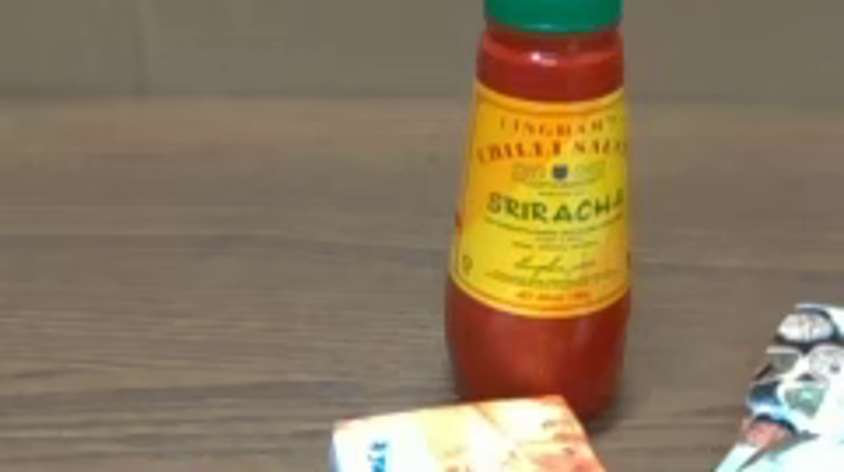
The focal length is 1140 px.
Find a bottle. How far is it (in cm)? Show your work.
Pixel: (541, 236)
Endpoints: (470, 129), (623, 149)
Size in pixels = sqrt((623 - 470)^2 + (149 - 129)^2) = 154 px
Real size: about 4.7 cm
Depth = focal length * real size / size in pixels = 1140 * 4.7 / 154 = 34.8 cm
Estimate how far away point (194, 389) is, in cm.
40.8
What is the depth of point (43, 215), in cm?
53.0
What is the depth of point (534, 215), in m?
0.35
